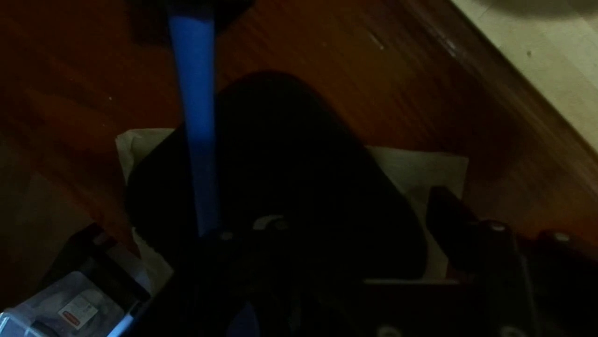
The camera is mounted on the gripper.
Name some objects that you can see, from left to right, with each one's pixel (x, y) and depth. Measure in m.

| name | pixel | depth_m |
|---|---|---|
| clear plastic container | [73, 305] | 1.214 |
| black rounded pad | [281, 149] | 0.188 |

